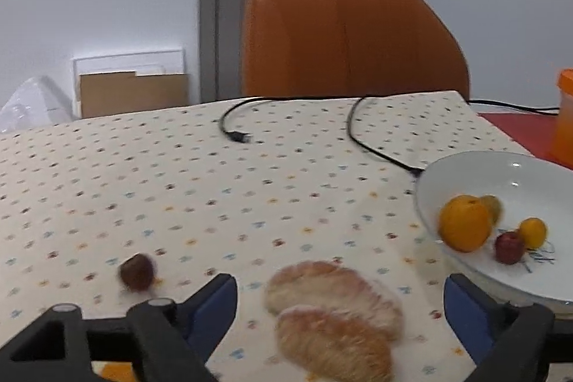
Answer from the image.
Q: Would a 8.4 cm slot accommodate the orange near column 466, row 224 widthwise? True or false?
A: true
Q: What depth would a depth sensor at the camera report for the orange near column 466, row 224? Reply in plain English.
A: Roughly 30.2 cm.
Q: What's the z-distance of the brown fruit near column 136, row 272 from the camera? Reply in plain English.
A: I'd estimate 25.0 cm.
